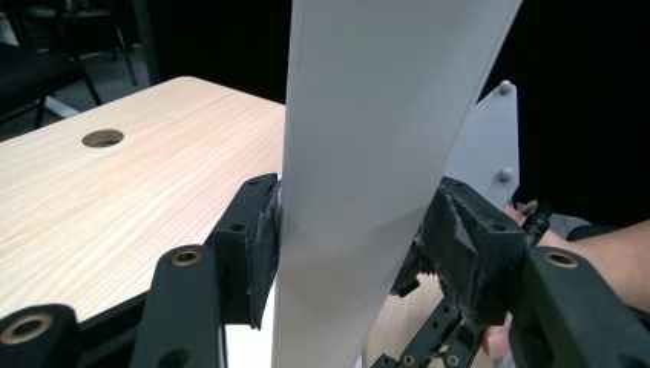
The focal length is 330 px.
In camera coordinates, the spot at pixel 135,85 has a depth of 75.7 inches.
The spot at pixel 443,62 appears at a camera distance of 2.6 inches.
The camera is separated from the spot at pixel 247,167 by 17.3 inches.
distance from the spot at pixel 443,62 to the spot at pixel 426,266 is roughly 6.2 inches
Depth comparison of the spot at pixel 25,174 and the spot at pixel 426,266: the farther is the spot at pixel 25,174.
The distance between the lens and the spot at pixel 430,281 is 12.9 inches.
The spot at pixel 244,345 is at a depth of 9.7 inches.
Measured point to point, the spot at pixel 135,85 and the spot at pixel 247,167 are 73.7 inches apart.
